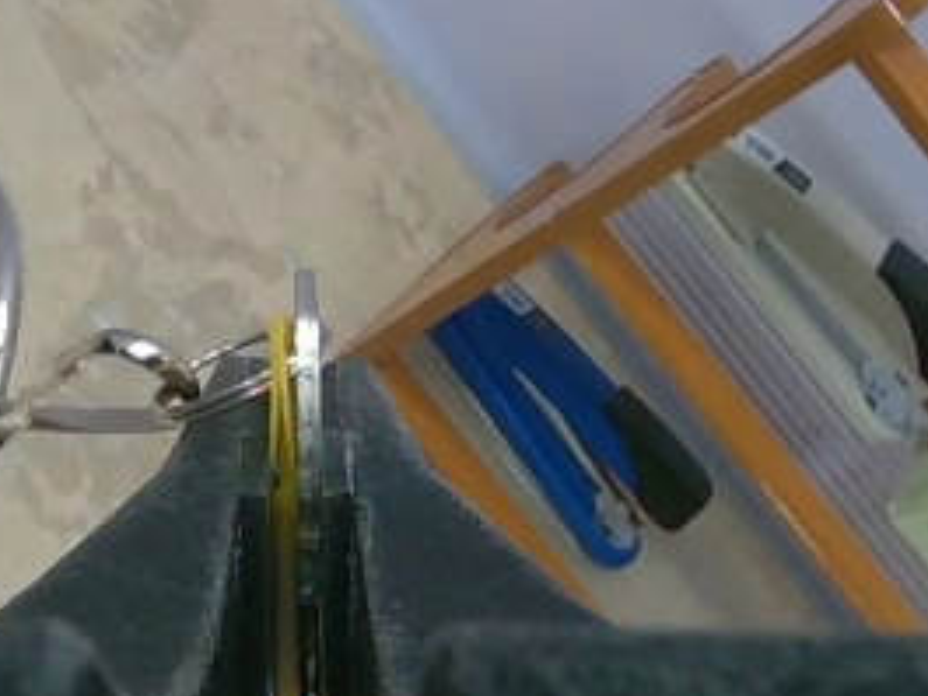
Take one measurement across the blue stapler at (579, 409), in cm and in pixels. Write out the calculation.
True span ≈ 5.9 cm
Edges: (516, 457), (614, 384)
Span in the image = √((614 − 516)² + (457 − 384)²) = 122 px
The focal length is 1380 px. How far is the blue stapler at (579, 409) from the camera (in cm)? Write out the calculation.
Depth = focal length × true span / span in the image = 1380 × 5.9 / 122 = 66.7 cm
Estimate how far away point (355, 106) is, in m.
0.707
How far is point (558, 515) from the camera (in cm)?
64.9
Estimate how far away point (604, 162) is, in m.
0.548
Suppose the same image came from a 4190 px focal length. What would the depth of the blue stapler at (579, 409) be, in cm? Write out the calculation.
Depth = focal length × true span / span in the image = 4190 × 5.9 / 122 = 202.6 cm
